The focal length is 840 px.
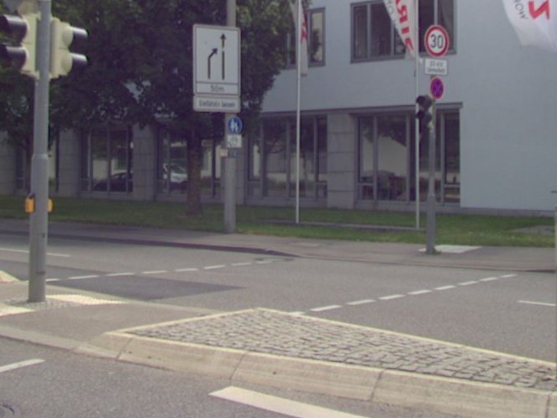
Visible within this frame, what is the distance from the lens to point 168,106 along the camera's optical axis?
69.3 ft

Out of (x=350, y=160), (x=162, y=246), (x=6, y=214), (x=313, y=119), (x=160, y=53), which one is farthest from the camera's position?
(x=313, y=119)

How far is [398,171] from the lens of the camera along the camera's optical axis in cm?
3174

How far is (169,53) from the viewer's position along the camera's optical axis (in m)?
21.1

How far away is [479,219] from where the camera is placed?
21.7 m

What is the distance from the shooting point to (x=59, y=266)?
12891 millimetres

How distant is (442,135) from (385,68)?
2817mm

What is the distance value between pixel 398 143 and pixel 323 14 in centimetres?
602

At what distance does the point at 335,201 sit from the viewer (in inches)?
1124

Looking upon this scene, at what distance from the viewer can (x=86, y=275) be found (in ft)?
37.8

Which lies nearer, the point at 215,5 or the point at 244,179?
the point at 215,5

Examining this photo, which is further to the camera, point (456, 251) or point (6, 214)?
point (6, 214)

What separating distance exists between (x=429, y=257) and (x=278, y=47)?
10392 millimetres

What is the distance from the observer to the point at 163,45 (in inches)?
829

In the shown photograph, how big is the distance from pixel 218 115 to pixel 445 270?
1009 cm

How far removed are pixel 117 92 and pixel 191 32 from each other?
12.9ft

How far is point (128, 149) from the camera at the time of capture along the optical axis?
35223 millimetres

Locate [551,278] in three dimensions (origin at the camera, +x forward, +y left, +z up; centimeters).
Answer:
(1194, -375, -92)

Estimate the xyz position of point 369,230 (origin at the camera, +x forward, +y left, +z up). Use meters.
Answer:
(19.50, -2.06, -0.46)

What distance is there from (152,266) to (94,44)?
9.35 m

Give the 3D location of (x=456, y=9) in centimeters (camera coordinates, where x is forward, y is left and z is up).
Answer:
(2568, -543, 592)

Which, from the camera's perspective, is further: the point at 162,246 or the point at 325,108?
the point at 325,108

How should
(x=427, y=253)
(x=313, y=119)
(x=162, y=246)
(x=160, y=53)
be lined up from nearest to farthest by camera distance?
(x=427, y=253) < (x=162, y=246) < (x=160, y=53) < (x=313, y=119)
